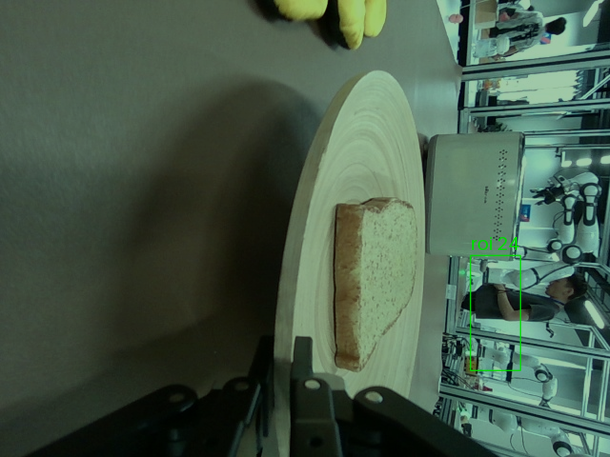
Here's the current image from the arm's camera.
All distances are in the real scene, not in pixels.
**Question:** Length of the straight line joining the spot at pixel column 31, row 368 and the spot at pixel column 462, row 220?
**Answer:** 70.8 centimetres

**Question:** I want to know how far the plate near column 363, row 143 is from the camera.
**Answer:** 25.9 centimetres

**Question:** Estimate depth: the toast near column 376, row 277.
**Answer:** 26.9 centimetres

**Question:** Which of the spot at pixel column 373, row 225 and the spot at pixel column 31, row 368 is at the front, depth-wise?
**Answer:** The spot at pixel column 31, row 368

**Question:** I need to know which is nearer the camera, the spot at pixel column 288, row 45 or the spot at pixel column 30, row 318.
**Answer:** The spot at pixel column 30, row 318

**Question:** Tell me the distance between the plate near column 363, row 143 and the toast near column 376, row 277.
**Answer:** 9.7 centimetres

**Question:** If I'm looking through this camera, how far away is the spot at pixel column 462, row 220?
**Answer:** 70.7 centimetres

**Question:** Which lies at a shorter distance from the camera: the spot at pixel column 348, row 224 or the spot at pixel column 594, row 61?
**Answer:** The spot at pixel column 348, row 224

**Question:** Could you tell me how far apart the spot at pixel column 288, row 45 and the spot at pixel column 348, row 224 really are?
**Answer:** 12.6 centimetres

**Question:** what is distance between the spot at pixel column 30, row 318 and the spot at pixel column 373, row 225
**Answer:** 19.4 centimetres

